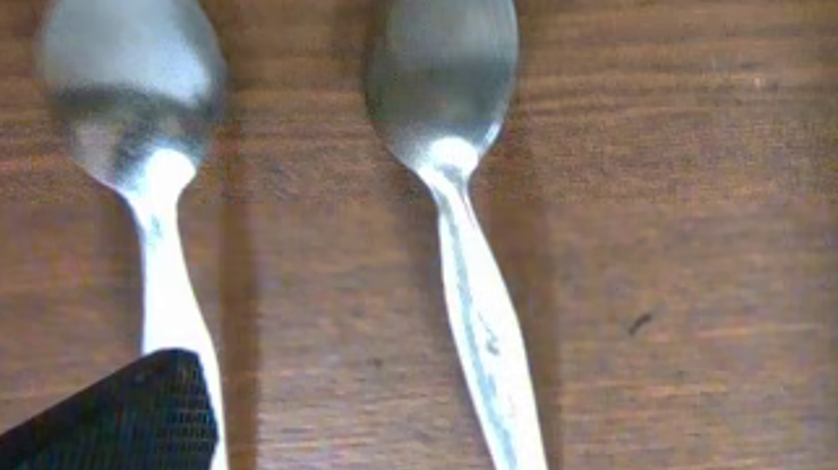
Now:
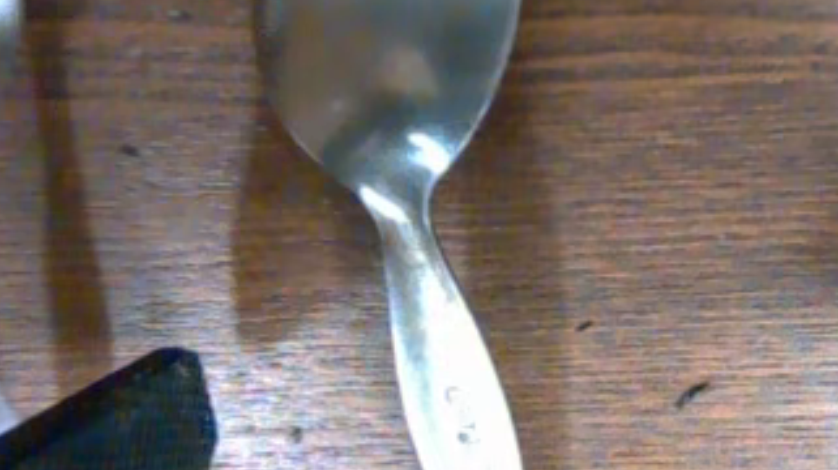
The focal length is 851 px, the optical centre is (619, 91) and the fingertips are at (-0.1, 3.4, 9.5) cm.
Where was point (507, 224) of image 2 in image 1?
[514, 210]
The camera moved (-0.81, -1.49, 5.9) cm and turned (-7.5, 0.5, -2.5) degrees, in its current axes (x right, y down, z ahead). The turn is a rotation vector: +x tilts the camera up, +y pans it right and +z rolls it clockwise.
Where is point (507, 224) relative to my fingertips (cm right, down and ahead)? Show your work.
Match in image 1: (514, 210)
Lens distortion: small
With the camera's turn undone = (514, 210) rotated by (7.5, -0.5, 2.5) degrees = (505, 93)
Disparity in y = 93 − 224 = -131 px
Pixels from centre = 93 − 91 = 2 px
Depth = (focal length × move down − pixels from centre × move ahead) ÷ disparity = (851 × (-1.49) − 2 × 5.9) ÷ (-131) = (-1267.99 − 11.8) ÷ (-131) = -1279.79 ÷ (-131) = 9.8 cm
Right of the camera = (x − centre x) × depth ÷ focal length = (507 − 619) × 9.8 ÷ 851 = -1.3 cm
Down from the camera = (y − centre y) × depth ÷ focal length = (224 − 91) × 9.8 ÷ 851 = 1.5 cm
From the fingertips = (right, down, depth) − fingertips = (-1.3, 1.5, 9.8) − (-0.1, 3.4, 9.5) = (-1.2, -1.9, 0.3) cm
Would the fingertips close on that exact spot? maybe
